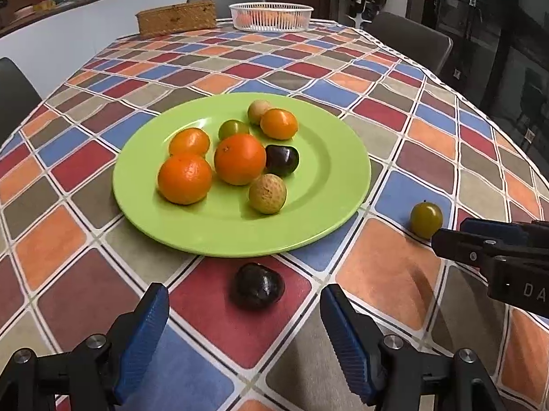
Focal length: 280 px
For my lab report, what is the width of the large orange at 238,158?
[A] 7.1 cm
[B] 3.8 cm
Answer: [B]
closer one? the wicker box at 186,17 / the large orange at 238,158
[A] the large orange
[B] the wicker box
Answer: [A]
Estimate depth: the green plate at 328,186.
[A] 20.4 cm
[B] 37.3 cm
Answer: [A]
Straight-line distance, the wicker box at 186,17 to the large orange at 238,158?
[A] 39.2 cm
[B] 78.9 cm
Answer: [B]
